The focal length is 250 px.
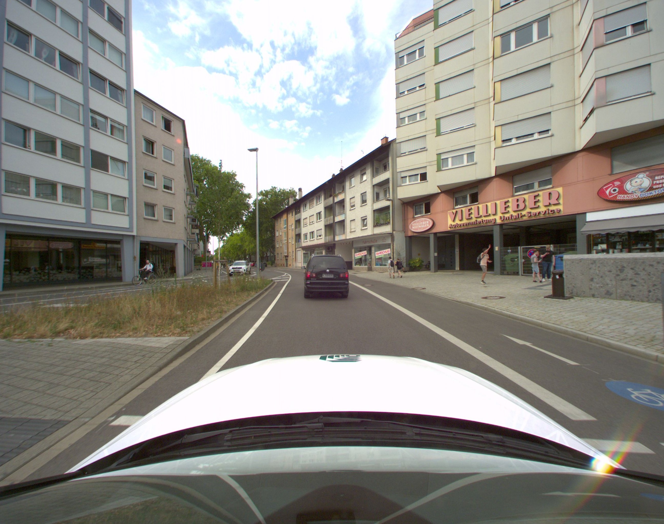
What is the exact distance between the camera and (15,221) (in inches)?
562

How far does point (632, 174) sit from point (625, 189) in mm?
666

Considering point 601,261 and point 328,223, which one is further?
point 328,223

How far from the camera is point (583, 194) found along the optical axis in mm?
13422

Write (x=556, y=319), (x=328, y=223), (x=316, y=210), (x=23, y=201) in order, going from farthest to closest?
(x=316, y=210) > (x=328, y=223) > (x=23, y=201) > (x=556, y=319)

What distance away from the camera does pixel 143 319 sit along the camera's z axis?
5.24 m

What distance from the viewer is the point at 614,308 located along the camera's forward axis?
663cm

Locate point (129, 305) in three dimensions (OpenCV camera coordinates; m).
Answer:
(-4.99, 1.07, 5.97)

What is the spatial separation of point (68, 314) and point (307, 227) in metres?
40.4

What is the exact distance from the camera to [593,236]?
43.5 ft

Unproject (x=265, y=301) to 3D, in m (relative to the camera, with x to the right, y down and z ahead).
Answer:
(-2.47, 1.39, 8.63)

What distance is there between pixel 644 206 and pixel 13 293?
3109 cm

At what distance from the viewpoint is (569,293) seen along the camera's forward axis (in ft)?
28.1

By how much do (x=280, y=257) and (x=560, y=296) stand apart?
56902 millimetres

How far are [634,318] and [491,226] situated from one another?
49.0 ft

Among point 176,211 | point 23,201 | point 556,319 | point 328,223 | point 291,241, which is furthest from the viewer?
point 291,241

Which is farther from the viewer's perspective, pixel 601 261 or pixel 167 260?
pixel 167 260

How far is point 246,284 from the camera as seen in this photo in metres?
10.7

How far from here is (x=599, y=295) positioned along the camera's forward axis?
7.91m

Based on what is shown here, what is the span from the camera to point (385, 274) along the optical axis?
22.6 meters

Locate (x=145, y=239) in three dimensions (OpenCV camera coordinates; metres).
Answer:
(-17.74, -1.96, 23.09)

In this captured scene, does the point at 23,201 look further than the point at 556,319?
Yes

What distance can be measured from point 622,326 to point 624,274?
3.46m
